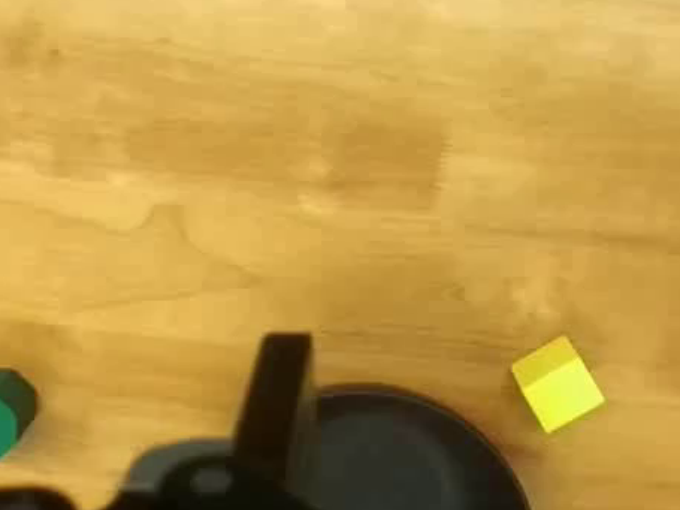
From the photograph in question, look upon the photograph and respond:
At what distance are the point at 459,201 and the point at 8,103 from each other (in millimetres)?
231

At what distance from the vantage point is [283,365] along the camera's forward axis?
0.145 m

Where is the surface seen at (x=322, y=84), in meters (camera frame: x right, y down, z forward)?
(-0.008, -0.085, 0.550)

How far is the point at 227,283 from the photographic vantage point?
1.879ft

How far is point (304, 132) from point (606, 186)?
0.157 metres

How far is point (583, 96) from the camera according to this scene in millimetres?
548

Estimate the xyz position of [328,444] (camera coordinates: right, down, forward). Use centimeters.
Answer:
(-0.6, 10.1, 58.7)

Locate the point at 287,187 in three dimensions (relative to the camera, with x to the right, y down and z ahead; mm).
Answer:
(-26, -34, 562)

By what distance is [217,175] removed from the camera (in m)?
0.561

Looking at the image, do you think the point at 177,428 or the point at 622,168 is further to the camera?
the point at 177,428

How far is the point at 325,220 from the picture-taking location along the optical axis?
0.565 metres

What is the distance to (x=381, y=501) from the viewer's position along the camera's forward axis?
23.42 inches

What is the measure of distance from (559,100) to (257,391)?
0.438 m

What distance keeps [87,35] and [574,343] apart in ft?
0.965

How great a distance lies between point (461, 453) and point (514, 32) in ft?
0.718

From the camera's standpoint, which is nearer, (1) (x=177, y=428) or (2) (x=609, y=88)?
(2) (x=609, y=88)

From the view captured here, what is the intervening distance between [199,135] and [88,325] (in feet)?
0.381

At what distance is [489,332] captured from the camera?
575 millimetres

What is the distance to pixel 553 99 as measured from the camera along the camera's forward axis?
549mm

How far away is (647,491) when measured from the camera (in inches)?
23.28
